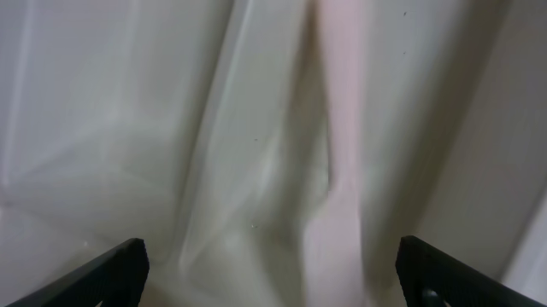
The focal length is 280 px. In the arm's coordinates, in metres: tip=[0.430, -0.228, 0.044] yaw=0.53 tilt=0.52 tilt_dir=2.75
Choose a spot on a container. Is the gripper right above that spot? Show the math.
Container: pixel (128, 128)
Spot straight below the gripper: (303, 216)
Error right in the image ≈ -0.110 m
Error up in the image ≈ 0.045 m
Image right, in the arm's axes = (cos(yaw), sin(yaw)) = (cos(0.53), sin(0.53)) = (0.863, 0.506)
Image up, in the arm's axes = (-sin(yaw), cos(yaw)) = (-0.506, 0.863)
Move = error right * image right + error up * image up = -0.110 * (0.863, 0.506) + 0.045 * (-0.506, 0.863) = (-0.118, -0.017) m
New position = tip + move = (0.430, -0.228) + (-0.118, -0.017) = (0.312, -0.245) m
Distance to move = sqrt((-0.118)^2 + (-0.017)^2) = 0.119 m
Lined up (within 0.02 m)? 0.119 >= 0.02, so no
